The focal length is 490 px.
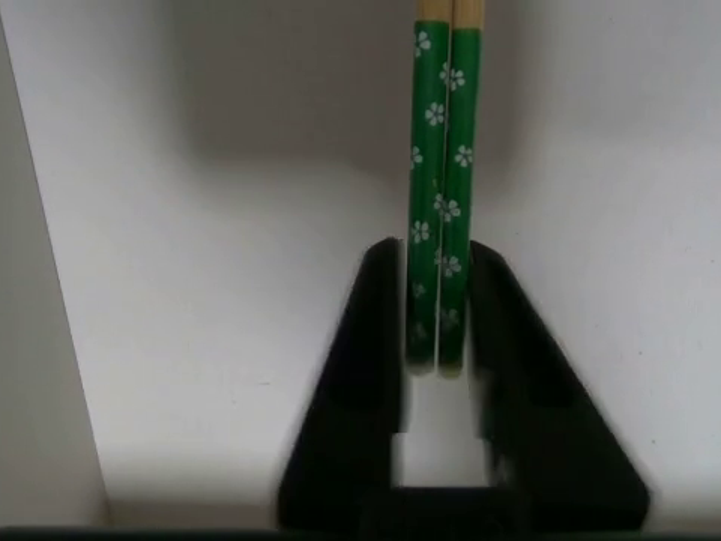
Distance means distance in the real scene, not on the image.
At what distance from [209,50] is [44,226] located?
7.6 cm

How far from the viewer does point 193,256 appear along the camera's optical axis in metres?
0.161

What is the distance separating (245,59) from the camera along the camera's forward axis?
135 millimetres

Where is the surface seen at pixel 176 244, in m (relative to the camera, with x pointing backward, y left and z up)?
(-0.160, 0.058, 0.008)

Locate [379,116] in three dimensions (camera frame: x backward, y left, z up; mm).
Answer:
(-139, -5, 44)

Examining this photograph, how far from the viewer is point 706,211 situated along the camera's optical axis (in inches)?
5.46

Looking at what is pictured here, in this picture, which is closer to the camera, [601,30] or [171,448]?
[601,30]

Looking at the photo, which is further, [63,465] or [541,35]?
[63,465]

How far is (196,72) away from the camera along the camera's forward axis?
137 mm

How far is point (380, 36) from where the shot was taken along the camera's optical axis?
5.16 inches

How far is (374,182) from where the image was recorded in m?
0.147

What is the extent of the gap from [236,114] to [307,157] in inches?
0.88

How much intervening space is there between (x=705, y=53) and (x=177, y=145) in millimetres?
146

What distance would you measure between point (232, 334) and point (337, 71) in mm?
92

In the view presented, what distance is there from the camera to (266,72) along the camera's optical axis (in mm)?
136

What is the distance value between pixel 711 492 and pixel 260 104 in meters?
0.229

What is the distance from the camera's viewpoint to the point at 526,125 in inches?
5.14

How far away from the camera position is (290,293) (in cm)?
16.1

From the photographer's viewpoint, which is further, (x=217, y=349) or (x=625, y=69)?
(x=217, y=349)

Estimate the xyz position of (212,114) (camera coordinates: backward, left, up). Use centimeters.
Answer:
(-14.2, 4.1, 4.4)

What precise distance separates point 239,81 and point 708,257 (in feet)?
0.491
